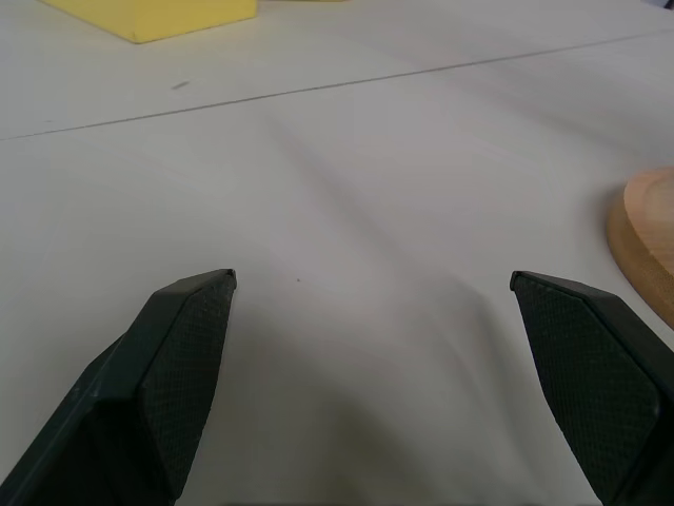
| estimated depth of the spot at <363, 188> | 0.152 m |
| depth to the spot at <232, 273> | 0.098 m |
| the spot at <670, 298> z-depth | 0.129 m |
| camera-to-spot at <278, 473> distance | 0.083 m |
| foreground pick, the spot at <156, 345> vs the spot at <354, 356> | The spot at <156, 345> |
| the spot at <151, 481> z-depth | 0.065 m |
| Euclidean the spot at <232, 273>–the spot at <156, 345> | 0.037 m |
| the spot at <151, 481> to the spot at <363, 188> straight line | 0.113 m |
